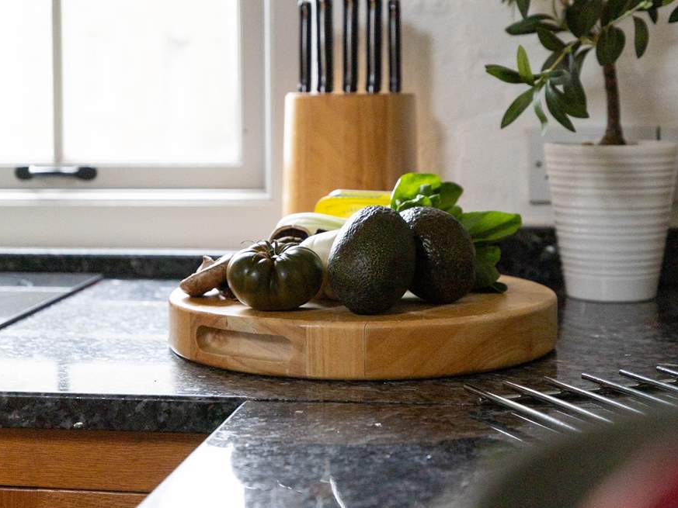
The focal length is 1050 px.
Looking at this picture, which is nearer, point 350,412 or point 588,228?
point 350,412

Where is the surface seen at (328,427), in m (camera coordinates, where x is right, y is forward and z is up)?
(-0.01, 0.86, -0.14)

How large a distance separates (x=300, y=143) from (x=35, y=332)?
45cm

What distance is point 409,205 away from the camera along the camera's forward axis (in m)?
1.21

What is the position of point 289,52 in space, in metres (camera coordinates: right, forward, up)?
(-0.08, 1.63, 0.31)

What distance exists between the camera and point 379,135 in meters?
1.47

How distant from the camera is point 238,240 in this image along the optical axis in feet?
5.57

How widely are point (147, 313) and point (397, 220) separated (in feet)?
1.51

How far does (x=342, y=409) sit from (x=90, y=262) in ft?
2.78

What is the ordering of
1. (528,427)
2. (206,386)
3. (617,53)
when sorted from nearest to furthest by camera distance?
(528,427) < (206,386) < (617,53)

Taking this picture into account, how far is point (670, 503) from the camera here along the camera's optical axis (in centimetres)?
31

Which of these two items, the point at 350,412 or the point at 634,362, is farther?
the point at 634,362

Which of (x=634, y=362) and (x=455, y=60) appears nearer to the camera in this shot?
(x=634, y=362)

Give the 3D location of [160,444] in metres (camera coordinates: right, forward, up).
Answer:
(-0.17, 1.00, -0.18)

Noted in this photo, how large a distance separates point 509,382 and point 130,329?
0.52 m

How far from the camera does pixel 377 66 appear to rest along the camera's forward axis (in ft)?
4.86

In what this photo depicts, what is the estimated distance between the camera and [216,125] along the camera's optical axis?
179cm

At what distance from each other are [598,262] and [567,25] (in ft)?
1.04

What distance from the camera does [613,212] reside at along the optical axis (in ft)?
4.48

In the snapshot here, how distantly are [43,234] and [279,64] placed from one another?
1.57 feet

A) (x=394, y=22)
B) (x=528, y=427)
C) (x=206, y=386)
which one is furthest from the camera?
(x=394, y=22)

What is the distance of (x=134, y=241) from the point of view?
171 centimetres

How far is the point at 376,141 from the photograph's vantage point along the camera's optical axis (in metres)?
1.47
